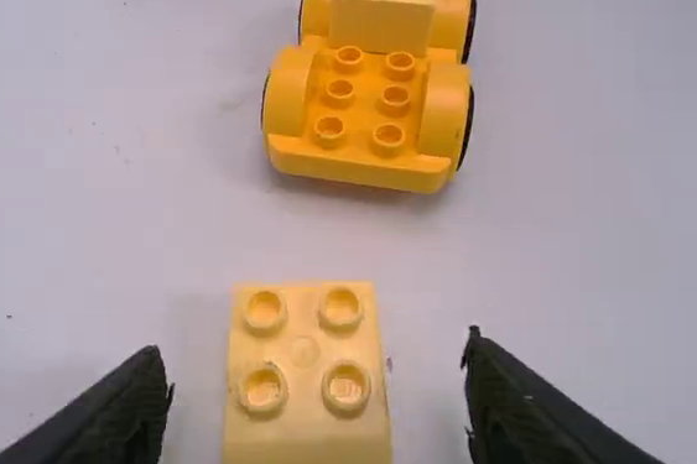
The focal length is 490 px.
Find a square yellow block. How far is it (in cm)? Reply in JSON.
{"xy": [307, 436], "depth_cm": 9.0}
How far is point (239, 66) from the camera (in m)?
0.188
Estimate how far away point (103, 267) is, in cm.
13.6
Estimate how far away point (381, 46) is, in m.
0.153
